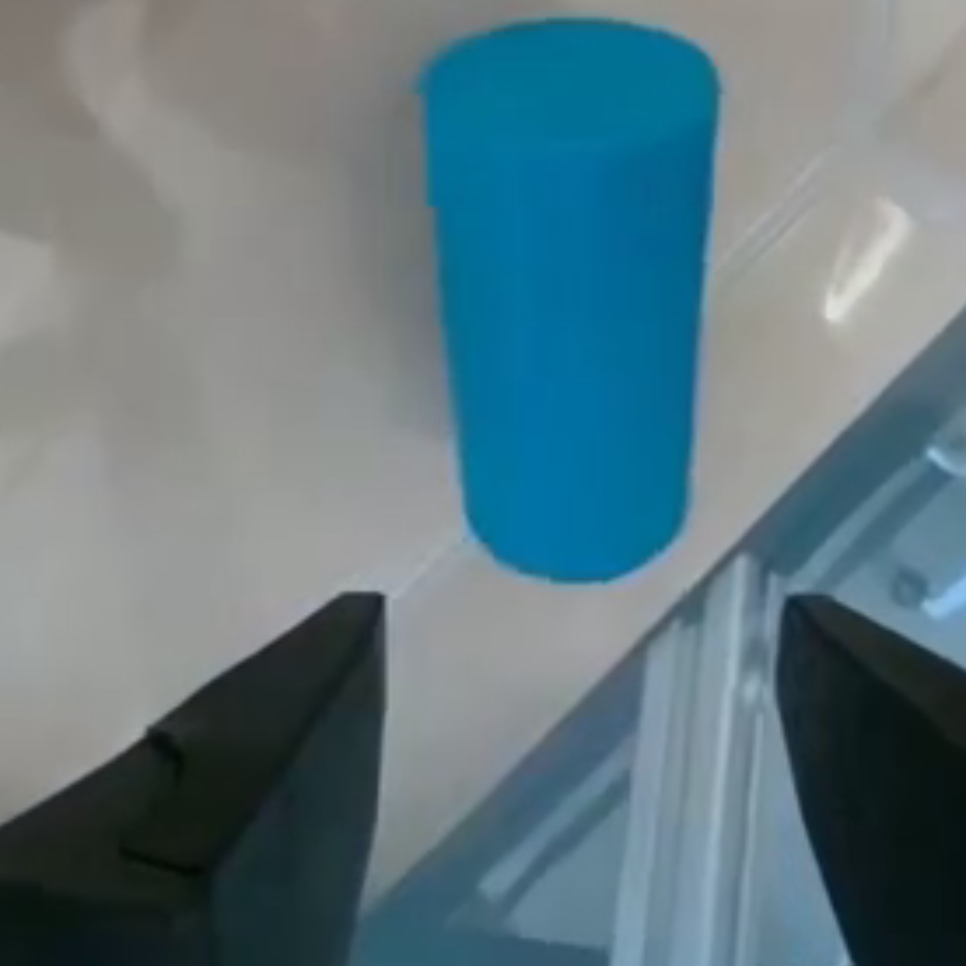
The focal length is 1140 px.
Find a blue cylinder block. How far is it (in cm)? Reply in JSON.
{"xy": [572, 288], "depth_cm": 13.2}
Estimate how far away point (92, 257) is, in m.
0.135
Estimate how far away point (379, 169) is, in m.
0.144
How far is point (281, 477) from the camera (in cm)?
16.8
